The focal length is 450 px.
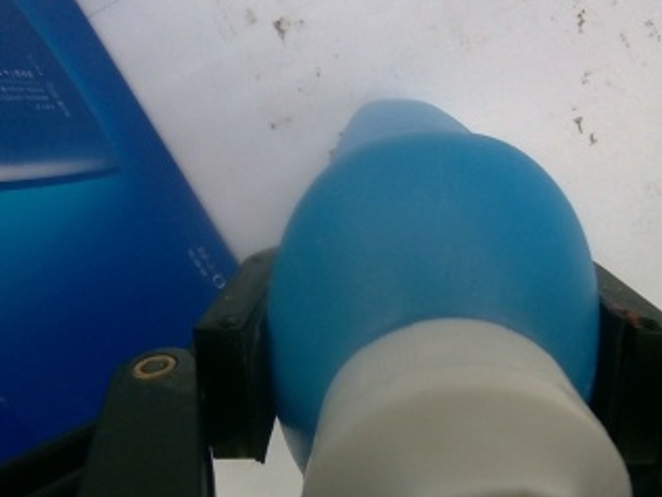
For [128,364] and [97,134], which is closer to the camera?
[128,364]

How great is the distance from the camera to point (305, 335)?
76mm

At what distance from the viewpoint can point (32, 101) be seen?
150 millimetres

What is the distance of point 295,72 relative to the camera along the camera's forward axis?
0.203 metres

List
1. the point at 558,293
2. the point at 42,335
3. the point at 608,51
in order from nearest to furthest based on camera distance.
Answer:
the point at 558,293 < the point at 42,335 < the point at 608,51

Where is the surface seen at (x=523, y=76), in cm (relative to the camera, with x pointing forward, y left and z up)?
(19.4, -8.6, 7.7)

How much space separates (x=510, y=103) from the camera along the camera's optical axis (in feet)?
0.651

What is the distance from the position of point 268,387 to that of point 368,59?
16.0 cm

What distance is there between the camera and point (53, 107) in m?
0.157

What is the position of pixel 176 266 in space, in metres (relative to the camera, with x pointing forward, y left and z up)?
(0.186, 0.061, -0.007)

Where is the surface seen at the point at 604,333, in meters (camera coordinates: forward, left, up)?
(0.077, -0.049, -0.015)

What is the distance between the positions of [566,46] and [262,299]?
183 mm

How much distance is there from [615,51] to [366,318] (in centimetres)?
19.4

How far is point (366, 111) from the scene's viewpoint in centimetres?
19.1

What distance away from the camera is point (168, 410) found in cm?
6.2

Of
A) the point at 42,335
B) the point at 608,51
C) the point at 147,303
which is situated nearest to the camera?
the point at 42,335

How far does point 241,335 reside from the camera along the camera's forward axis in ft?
0.244

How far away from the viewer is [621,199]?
0.207 metres

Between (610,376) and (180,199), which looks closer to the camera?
(610,376)

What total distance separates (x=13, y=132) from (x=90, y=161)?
0.091 feet

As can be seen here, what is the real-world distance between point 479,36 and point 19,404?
0.664 feet

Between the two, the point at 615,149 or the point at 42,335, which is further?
the point at 615,149

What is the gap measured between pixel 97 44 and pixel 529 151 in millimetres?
196
